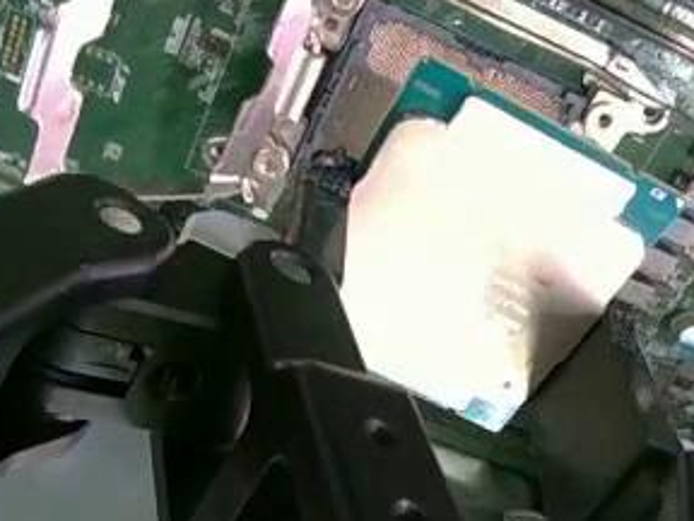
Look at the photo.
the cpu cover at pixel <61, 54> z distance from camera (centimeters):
19
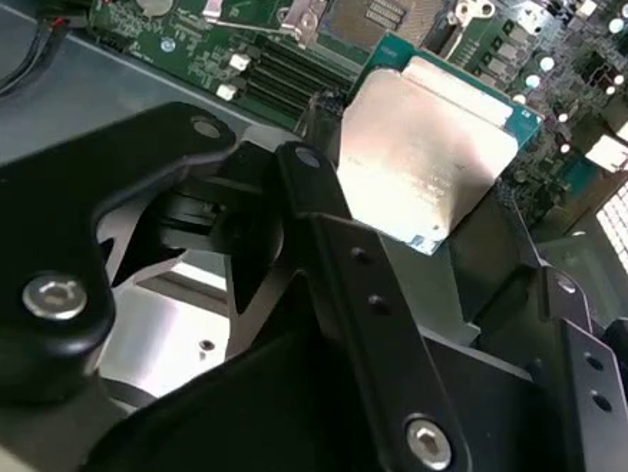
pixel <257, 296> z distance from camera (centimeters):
10
